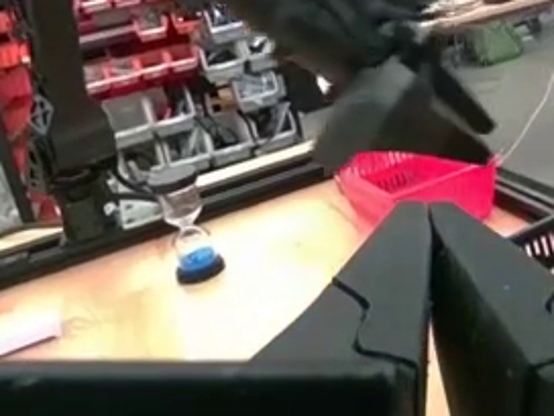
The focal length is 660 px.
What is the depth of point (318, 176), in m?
0.79
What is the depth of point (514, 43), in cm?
481.6
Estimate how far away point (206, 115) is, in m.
2.43
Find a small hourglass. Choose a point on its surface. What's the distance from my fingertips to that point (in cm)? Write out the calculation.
Where the fingertips would meet: pixel (422, 229), depth ≈ 10.9 cm
Small hourglass: pixel (174, 182), depth ≈ 58.7 cm
Ahead = object depth − fingertip depth = 58.7 − 10.9 = 47.8 cm
Right of the fingertips ≈ -17.4 cm
Down from the fingertips ≈ 4.0 cm
Total distance = √(ahead² + right² + down²) = √(47.8² + (-17.4)² + 4.0²) = 51.0 cm
